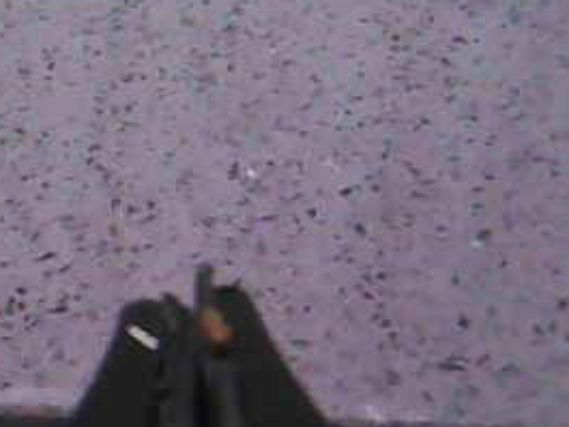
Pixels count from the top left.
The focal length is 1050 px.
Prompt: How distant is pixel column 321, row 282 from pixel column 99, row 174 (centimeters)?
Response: ~5.3 cm.

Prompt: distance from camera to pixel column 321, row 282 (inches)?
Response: ~7.8 in.

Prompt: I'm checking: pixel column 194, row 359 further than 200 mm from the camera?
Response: No.

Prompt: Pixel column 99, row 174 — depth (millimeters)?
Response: ~219 mm.

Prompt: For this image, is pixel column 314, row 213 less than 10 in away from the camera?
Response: Yes.

